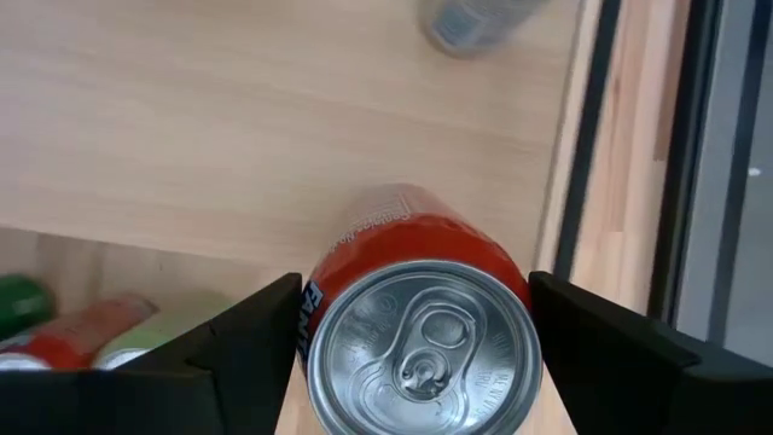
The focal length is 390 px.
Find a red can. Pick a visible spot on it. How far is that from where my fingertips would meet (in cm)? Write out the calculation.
Where the fingertips would meet: at (422, 285), depth ≈ 10.9 cm
Red can: at (416, 326), depth ≈ 9.5 cm
Ahead = object depth - fingertip depth = 9.5 - 10.9 = -1.4 cm
Right of the fingertips ≈ -0.3 cm
Down from the fingertips ≈ 0.8 cm
Total distance = √(ahead² + right² + down²) = √((-1.4)² + (-0.3)² + 0.8²) = 1.6 cm
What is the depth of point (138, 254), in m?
0.338
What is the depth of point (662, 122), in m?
0.383
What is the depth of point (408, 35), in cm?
21.6
